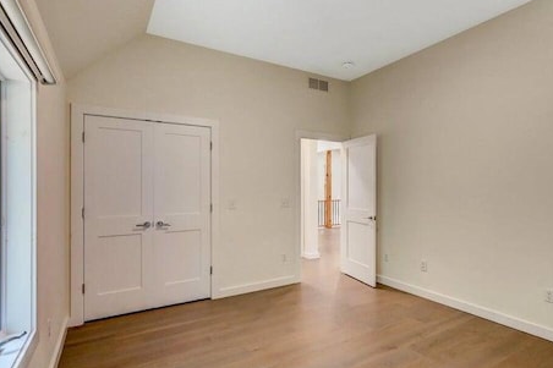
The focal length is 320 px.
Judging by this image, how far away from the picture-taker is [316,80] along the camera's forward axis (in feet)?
14.9

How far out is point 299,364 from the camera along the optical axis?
2398mm

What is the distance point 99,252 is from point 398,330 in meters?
3.00

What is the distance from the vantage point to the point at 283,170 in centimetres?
433

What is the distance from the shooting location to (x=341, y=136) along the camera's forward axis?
4755 millimetres

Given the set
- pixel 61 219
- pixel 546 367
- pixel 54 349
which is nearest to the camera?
pixel 546 367

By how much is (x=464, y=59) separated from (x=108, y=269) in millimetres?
4266

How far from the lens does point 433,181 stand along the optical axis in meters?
3.49

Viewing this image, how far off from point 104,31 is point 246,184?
6.78 ft

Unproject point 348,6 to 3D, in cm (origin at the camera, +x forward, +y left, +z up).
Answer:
(280, -66, 159)

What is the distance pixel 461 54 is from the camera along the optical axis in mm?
3162

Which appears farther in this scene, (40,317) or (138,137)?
(138,137)

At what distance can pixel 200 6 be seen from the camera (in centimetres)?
301

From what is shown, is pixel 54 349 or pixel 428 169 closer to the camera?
pixel 54 349

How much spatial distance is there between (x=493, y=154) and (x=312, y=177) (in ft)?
11.3

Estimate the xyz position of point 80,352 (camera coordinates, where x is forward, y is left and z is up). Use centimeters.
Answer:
(281, 152, -134)

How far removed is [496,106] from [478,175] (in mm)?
689

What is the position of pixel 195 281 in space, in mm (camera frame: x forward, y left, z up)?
(3872, 890, -1122)

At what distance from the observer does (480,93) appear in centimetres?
299

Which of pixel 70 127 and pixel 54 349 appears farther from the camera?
pixel 70 127

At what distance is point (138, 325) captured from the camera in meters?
3.29

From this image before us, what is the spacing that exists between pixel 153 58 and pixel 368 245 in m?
3.41

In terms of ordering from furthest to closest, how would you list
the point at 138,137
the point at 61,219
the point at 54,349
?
the point at 138,137 → the point at 61,219 → the point at 54,349
